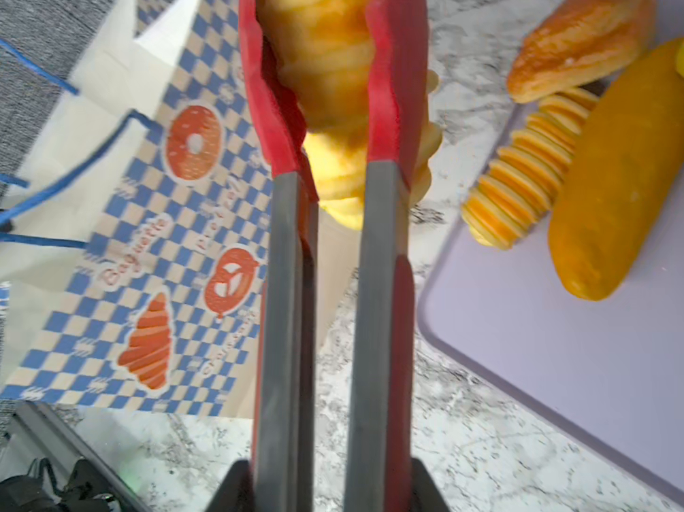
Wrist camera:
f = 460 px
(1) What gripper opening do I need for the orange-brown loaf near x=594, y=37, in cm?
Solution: 7.5 centimeters.
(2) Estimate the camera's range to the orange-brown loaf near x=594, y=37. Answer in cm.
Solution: 38.1 centimeters.
